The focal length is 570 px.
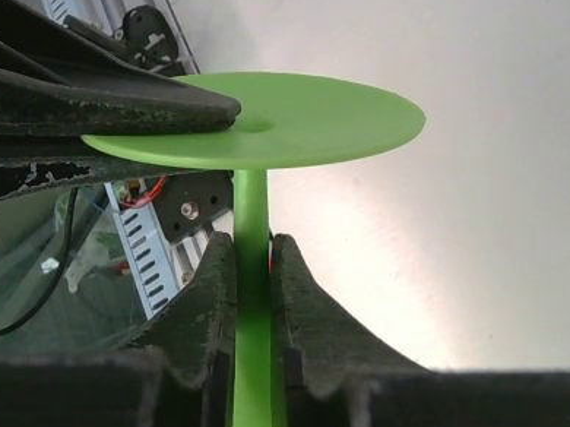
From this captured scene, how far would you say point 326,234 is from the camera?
1.267ft

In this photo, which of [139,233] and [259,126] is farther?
[139,233]

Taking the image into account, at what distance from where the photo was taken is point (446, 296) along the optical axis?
0.345 metres

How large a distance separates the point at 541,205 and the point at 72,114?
0.285 meters

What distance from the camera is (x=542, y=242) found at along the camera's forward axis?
1.053ft

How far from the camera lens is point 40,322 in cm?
51.6

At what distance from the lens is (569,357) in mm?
312

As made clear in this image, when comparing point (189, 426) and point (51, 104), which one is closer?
point (189, 426)

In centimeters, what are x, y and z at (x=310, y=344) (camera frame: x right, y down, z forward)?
(0.4, 1.8, 8.2)

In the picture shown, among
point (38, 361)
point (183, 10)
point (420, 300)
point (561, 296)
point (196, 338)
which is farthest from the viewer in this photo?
point (183, 10)

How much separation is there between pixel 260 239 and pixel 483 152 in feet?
0.800

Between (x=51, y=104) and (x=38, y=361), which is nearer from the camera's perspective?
(x=38, y=361)

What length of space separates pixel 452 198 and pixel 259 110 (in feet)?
0.775

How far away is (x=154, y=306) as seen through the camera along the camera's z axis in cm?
45.3

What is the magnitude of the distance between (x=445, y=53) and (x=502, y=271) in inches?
5.38

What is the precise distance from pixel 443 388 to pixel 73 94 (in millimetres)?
90

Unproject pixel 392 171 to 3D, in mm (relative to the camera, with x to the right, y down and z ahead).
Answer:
(68, -27, 367)

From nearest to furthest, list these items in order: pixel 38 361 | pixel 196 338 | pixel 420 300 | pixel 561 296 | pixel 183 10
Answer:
1. pixel 38 361
2. pixel 196 338
3. pixel 561 296
4. pixel 420 300
5. pixel 183 10

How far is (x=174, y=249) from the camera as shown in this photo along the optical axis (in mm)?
448

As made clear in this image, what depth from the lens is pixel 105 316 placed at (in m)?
0.478

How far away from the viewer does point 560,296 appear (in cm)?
31.6

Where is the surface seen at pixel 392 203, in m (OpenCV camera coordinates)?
(0.068, -0.006, 0.365)

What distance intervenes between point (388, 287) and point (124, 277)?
225mm
